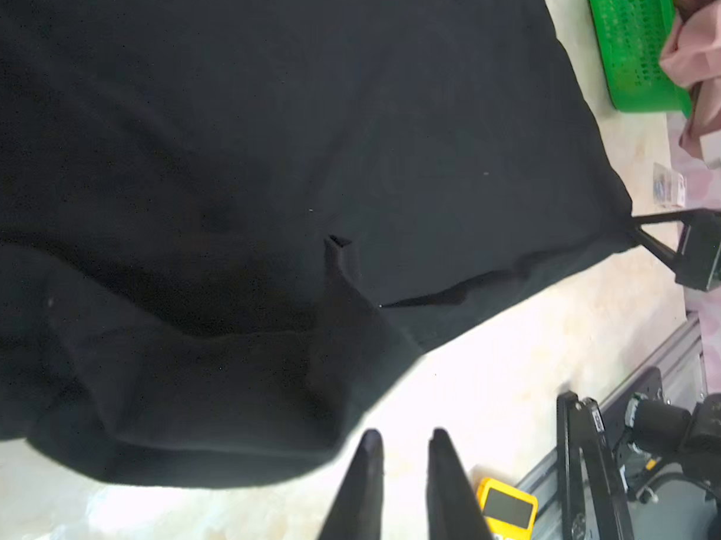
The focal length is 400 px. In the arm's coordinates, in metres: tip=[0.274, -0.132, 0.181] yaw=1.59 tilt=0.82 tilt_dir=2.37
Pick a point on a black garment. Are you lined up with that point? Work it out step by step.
Black garment: pixel (195, 86)
Spot straight below the gripper: (220, 340)
Offset right in the image ≈ -0.017 m
Offset up in the image ≈ 0.135 m
Image right, in the arm's axes = (cos(yaw), sin(yaw)) = (cos(1.59), sin(1.59)) = (-0.019, 1.000)
Image up, in the arm's axes = (-sin(yaw), cos(yaw)) = (-1.000, -0.019)
Move = offset right × image right + offset up × image up = -0.017 × (-0.019, 1.000) + 0.135 × (-1.000, -0.019) = (-0.135, -0.020) m
Goal = tip + move = (0.274, -0.132) + (-0.135, -0.020) = (0.139, -0.152) m
Distance to move = √((-0.135)² + (-0.020)²) = 0.136 m
Lined up (within 0.02 m)? 0.136 ≥ 0.02, so no
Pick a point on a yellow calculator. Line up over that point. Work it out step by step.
Yellow calculator: pixel (509, 507)
Spot straight below the gripper: (220, 340)
Offset right in the image ≈ 0.249 m
Offset up in the image ≈ -0.170 m
Image right, in the arm's axes = (cos(yaw), sin(yaw)) = (cos(1.59), sin(1.59)) = (-0.019, 1.000)
Image up, in the arm's axes = (-sin(yaw), cos(yaw)) = (-1.000, -0.019)
Move = offset right × image right + offset up × image up = 0.249 × (-0.019, 1.000) + (-0.170) × (-1.000, -0.019) = (0.165, 0.252) m
Goal = tip + move = (0.274, -0.132) + (0.165, 0.252) = (0.439, 0.120) m
Distance to move = √(0.165² + 0.252²) = 0.301 m
Lined up already (within 0.02 m)? 0.301 ≥ 0.02, so no
